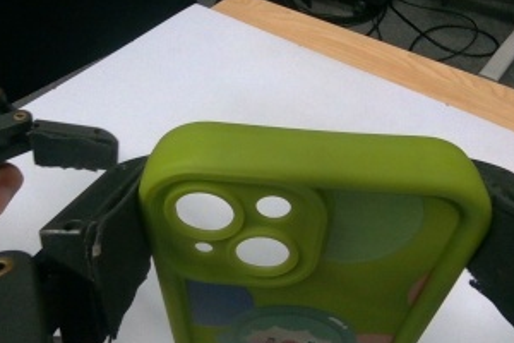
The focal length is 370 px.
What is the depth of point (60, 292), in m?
0.066
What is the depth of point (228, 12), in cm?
59.5
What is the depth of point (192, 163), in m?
0.070
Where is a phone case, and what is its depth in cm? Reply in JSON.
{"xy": [317, 228], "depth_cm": 7.7}
